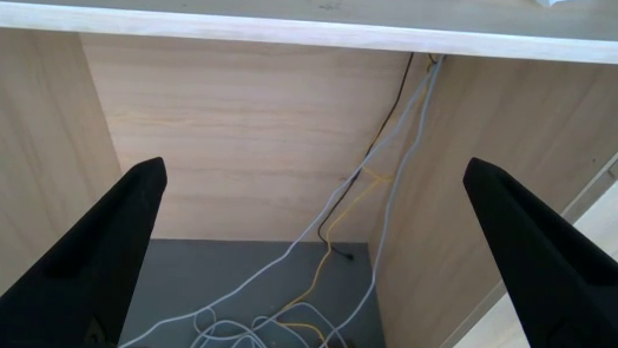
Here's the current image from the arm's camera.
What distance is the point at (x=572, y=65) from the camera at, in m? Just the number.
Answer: 0.511
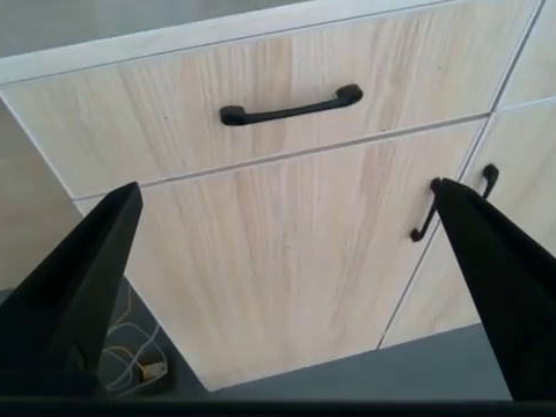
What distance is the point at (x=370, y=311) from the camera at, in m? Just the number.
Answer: 0.870
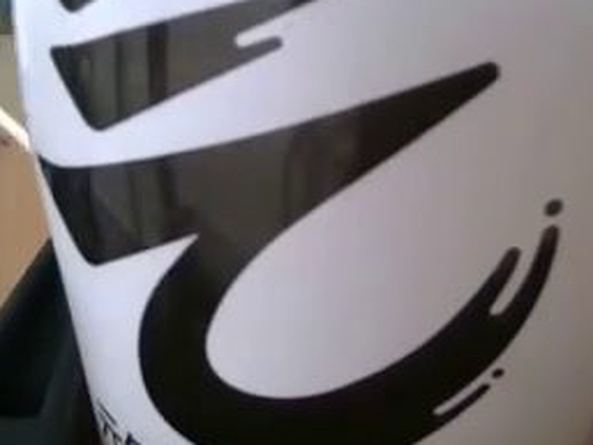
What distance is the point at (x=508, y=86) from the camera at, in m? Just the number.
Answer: 0.056
